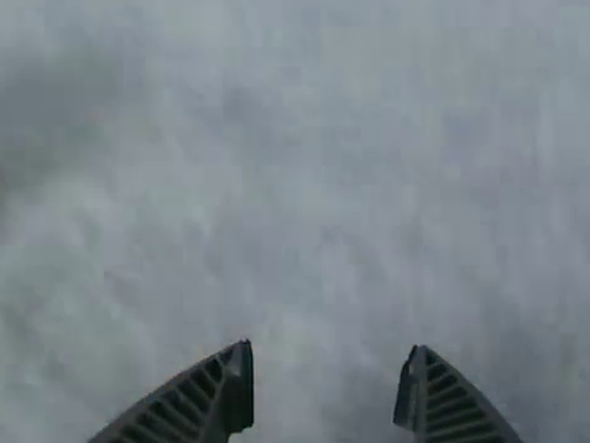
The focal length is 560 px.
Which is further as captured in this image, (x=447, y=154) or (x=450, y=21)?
(x=450, y=21)

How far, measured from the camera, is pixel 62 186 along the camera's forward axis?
0.771 feet

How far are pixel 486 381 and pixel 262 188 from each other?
114 millimetres

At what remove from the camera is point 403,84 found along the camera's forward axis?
270mm

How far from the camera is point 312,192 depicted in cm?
23.3

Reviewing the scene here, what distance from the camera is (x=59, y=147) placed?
248 mm

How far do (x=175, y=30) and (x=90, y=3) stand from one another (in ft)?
0.175

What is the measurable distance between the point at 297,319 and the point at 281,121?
0.322ft

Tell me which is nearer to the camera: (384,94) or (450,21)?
(384,94)

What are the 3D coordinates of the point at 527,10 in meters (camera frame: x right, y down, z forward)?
(0.123, -0.111, 0.302)

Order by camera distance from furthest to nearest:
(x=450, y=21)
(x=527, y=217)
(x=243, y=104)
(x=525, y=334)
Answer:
(x=450, y=21) → (x=243, y=104) → (x=527, y=217) → (x=525, y=334)

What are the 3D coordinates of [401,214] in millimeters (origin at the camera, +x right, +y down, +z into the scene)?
(43, -3, 226)

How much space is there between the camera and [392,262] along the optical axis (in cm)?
21.4

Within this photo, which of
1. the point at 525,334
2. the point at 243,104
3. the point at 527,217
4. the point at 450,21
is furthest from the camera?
the point at 450,21

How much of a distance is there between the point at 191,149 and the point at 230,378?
0.152m

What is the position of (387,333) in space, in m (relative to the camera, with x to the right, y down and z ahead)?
(0.033, 0.040, 0.198)

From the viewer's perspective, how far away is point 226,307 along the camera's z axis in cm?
20.4

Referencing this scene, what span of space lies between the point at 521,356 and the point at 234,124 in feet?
0.503

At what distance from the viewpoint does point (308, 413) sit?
0.597ft

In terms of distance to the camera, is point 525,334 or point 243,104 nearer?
point 525,334

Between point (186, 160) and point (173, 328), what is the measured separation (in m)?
0.078

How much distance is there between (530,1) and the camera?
1.003 ft

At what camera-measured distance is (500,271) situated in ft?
0.691
